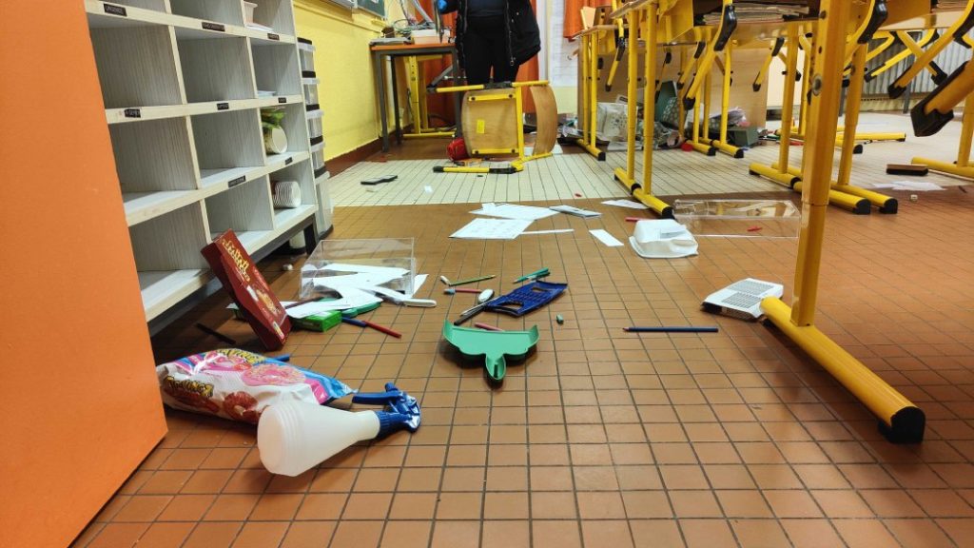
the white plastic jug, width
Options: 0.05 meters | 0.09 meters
0.09 meters
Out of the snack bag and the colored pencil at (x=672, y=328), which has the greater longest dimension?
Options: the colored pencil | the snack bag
the snack bag
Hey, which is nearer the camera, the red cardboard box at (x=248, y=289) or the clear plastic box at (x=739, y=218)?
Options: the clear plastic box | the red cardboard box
the red cardboard box
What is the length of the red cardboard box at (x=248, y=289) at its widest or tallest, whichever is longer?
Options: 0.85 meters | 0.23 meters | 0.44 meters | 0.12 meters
0.23 meters
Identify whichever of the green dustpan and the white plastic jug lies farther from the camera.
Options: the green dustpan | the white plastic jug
the green dustpan
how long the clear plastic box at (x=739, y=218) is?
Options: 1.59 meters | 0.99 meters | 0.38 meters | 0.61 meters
0.38 meters
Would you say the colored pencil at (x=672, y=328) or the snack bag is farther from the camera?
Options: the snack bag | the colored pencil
the colored pencil
